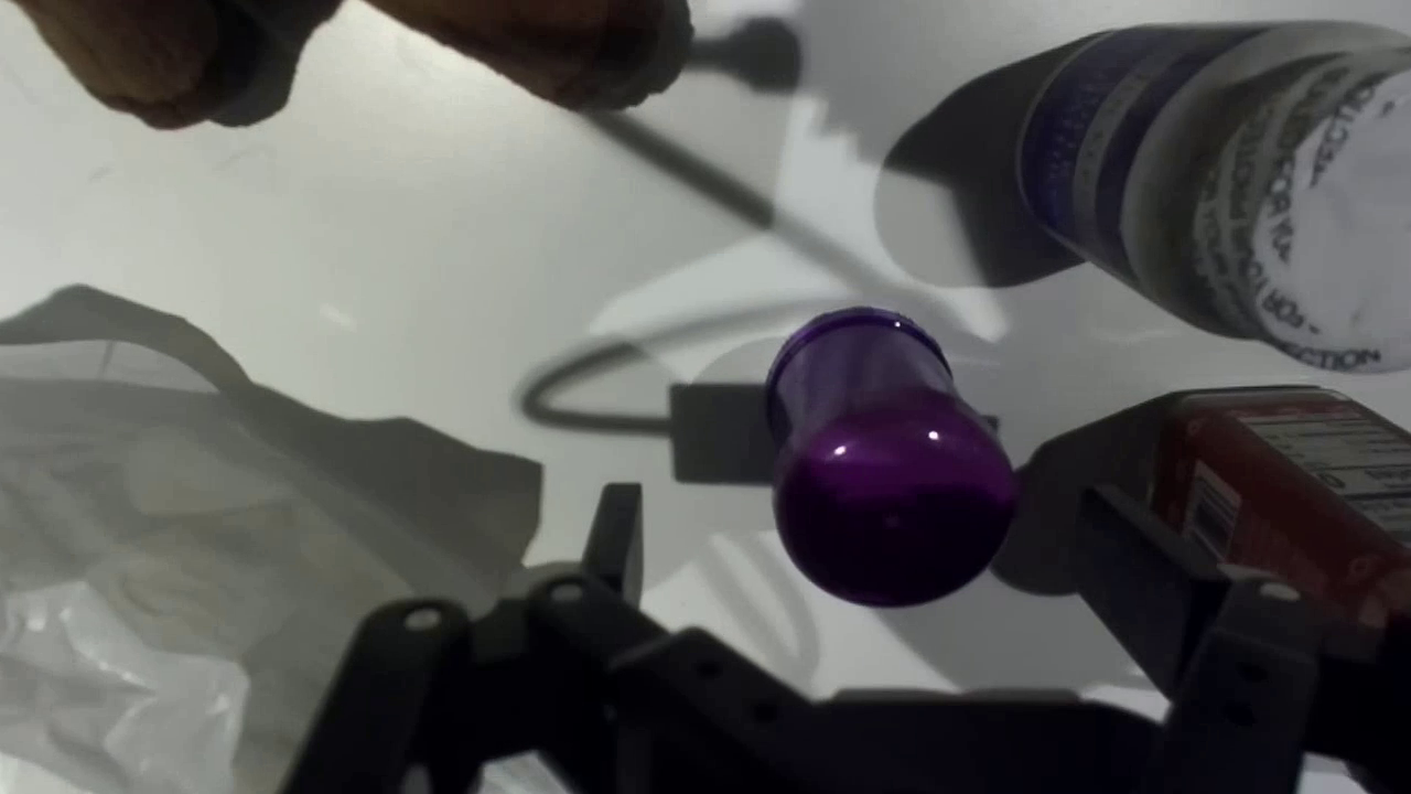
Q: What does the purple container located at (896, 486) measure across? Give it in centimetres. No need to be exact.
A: 4
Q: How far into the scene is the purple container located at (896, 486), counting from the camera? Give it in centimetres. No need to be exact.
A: 13
